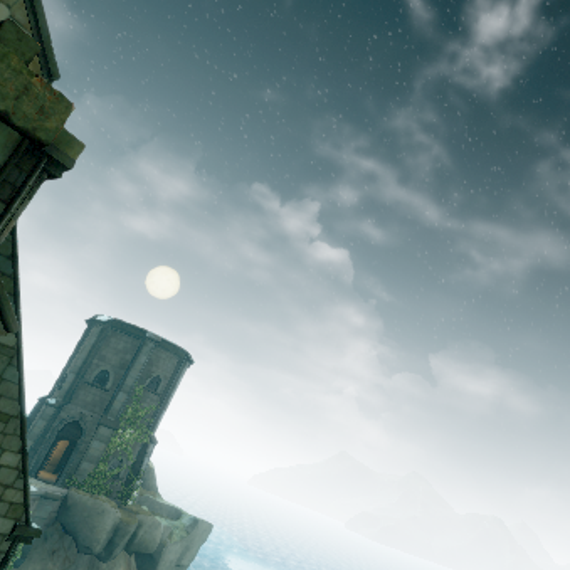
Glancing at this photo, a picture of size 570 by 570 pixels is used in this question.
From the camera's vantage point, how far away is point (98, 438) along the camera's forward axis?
32778 mm

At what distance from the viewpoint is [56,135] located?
7732mm

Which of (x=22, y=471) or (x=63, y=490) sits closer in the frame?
(x=22, y=471)

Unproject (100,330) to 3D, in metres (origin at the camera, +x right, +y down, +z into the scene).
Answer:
(-11.05, 2.83, 35.37)

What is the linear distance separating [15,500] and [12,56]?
8.64m

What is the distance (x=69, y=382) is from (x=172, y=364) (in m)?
5.96

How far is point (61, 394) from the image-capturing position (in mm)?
34153

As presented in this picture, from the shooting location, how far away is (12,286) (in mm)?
11483

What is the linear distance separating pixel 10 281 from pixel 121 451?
24992mm

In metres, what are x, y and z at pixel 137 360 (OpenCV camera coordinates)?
(-8.68, 4.65, 34.58)

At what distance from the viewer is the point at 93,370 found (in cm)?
3471

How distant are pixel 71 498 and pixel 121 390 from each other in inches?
250

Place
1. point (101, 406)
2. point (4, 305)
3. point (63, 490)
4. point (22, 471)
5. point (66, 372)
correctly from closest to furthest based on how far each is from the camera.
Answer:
point (4, 305), point (22, 471), point (63, 490), point (101, 406), point (66, 372)

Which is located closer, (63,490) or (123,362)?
(63,490)

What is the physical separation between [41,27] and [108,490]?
28061mm

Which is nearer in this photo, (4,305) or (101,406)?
(4,305)

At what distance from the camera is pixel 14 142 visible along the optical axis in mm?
7505

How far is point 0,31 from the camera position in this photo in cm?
726

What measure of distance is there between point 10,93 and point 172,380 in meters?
30.8

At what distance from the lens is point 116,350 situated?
35036mm

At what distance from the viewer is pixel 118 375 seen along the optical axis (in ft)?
113

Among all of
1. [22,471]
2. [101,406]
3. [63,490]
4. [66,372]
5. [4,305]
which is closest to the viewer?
[4,305]

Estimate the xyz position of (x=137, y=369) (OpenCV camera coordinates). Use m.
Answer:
(-8.66, 5.16, 34.51)
